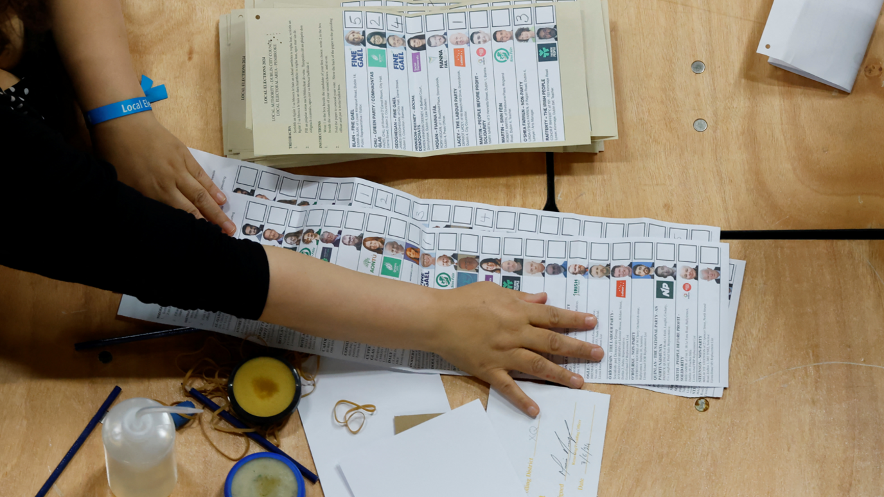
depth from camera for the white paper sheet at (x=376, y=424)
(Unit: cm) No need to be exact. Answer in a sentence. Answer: The white paper sheet at (x=376, y=424) is at a depth of 81cm.
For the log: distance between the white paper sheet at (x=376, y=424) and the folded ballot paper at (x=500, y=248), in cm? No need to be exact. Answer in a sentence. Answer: From the white paper sheet at (x=376, y=424) to the folded ballot paper at (x=500, y=248) it is 22cm.
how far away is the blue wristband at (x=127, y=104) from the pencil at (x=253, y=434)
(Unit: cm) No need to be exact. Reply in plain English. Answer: Straight-line distance, the pencil at (x=253, y=434) to the blue wristband at (x=127, y=104): 36cm.
